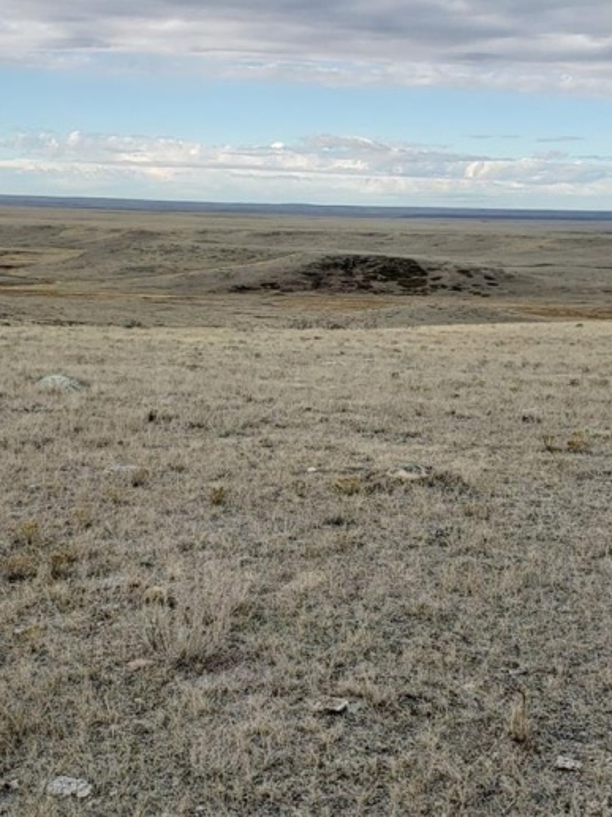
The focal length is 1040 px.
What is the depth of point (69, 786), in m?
5.277
